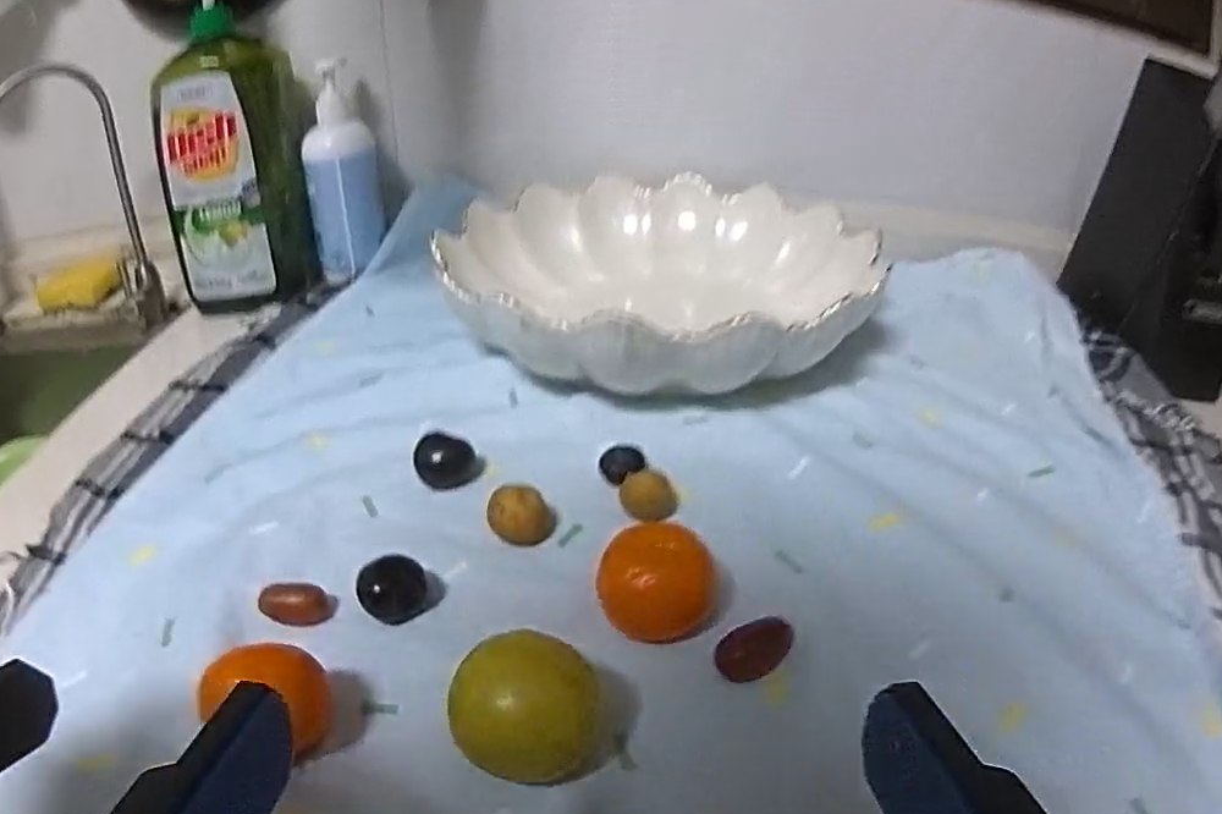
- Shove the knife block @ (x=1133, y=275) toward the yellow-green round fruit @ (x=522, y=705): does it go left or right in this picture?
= left
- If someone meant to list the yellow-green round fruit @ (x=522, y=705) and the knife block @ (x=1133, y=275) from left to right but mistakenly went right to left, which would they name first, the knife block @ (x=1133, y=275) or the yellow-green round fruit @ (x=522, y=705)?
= the knife block
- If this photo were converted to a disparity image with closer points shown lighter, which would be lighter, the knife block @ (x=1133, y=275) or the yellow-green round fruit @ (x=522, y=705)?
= the yellow-green round fruit
